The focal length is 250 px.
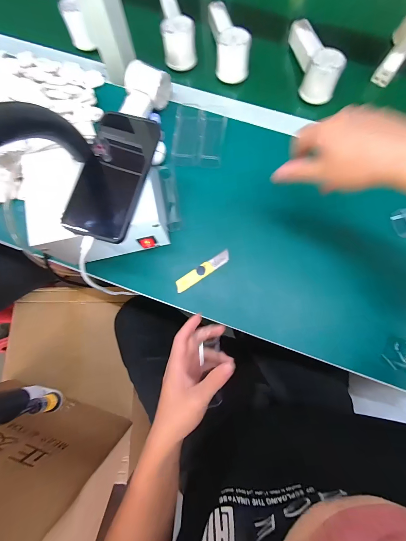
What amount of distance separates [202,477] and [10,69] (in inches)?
31.37

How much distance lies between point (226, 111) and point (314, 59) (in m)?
0.16

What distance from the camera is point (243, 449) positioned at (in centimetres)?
42.0

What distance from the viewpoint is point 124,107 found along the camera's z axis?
42.2 centimetres

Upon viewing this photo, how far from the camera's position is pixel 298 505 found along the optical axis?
24.6cm

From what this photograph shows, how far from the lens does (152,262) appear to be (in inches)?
15.49

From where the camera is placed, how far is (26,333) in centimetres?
65.4

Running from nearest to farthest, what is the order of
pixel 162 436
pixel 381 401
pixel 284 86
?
pixel 162 436
pixel 284 86
pixel 381 401

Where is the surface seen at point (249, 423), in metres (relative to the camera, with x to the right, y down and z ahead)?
(0.082, 0.272, 0.437)

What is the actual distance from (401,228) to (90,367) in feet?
2.58

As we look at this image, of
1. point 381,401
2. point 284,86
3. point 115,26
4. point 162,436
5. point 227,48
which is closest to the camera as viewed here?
point 162,436

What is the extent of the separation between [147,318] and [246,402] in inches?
10.90

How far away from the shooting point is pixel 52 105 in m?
0.44

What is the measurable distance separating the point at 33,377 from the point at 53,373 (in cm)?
4.8

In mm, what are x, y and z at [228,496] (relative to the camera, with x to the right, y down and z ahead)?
(28, 251, 274)

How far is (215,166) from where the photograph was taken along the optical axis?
41.1 centimetres

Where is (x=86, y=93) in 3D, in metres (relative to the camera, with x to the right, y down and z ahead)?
(-0.216, -0.327, 0.454)

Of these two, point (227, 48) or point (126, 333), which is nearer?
point (227, 48)

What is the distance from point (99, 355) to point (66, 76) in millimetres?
665

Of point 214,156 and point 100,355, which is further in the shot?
point 100,355

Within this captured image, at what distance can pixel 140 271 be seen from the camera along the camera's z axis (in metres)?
0.39

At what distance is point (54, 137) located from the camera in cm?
24.4

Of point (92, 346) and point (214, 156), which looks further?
point (92, 346)
